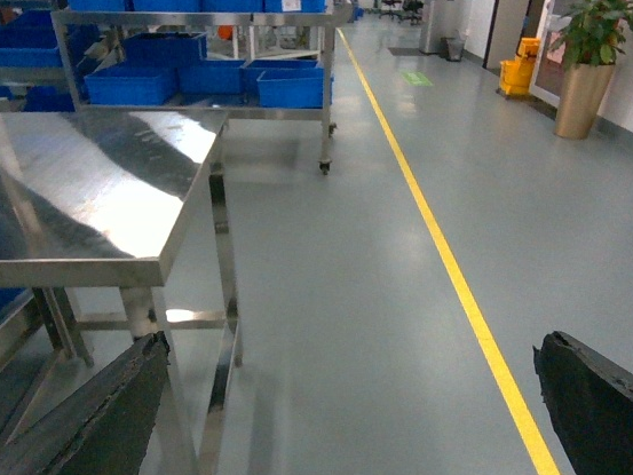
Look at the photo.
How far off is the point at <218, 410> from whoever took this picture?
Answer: Approximately 1065 mm.
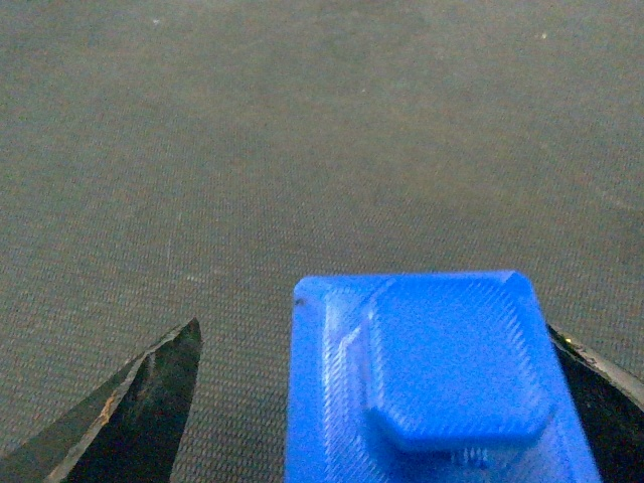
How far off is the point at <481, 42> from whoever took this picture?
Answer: Approximately 274 mm.
